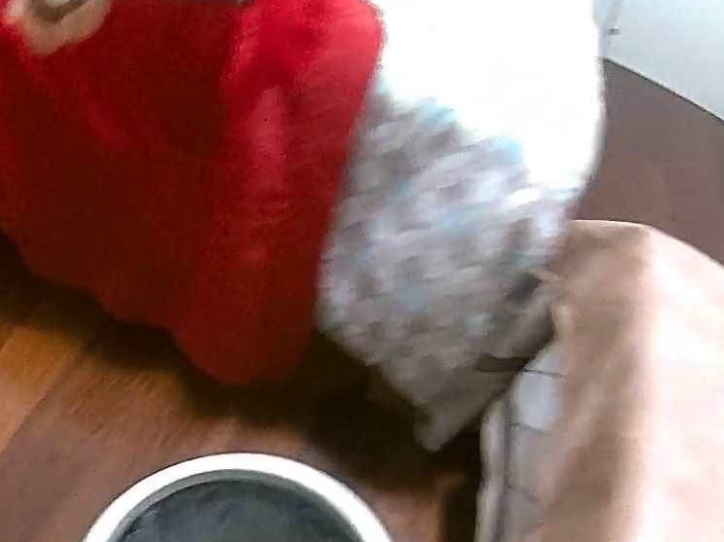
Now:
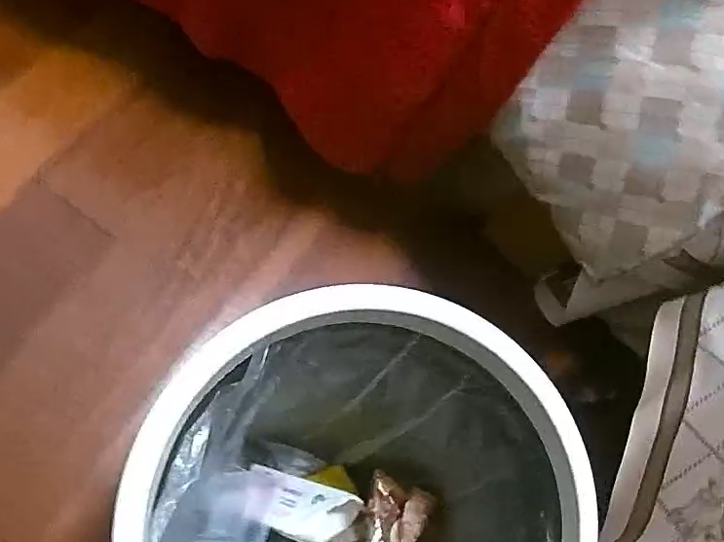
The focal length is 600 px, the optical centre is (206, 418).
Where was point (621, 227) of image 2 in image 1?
[420, 361]
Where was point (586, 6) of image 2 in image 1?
[339, 213]
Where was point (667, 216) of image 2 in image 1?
[447, 338]
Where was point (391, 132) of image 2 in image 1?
[252, 348]
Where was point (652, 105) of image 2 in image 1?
[403, 266]
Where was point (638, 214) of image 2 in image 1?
[426, 347]
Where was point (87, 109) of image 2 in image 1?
[49, 373]
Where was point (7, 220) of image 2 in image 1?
[3, 464]
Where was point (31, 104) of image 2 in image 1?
[9, 372]
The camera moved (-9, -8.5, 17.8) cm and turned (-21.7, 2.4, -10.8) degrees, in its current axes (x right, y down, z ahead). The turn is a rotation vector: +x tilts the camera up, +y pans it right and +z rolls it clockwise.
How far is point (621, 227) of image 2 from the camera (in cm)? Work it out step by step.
Match in image 1: (420, 361)
Lens distortion: too large to triangulate
Estimated depth ≈ 35.2 cm
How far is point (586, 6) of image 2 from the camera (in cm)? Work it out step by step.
Match in image 1: (339, 213)
Lens distortion: too large to triangulate
Estimated depth ≈ 26.6 cm
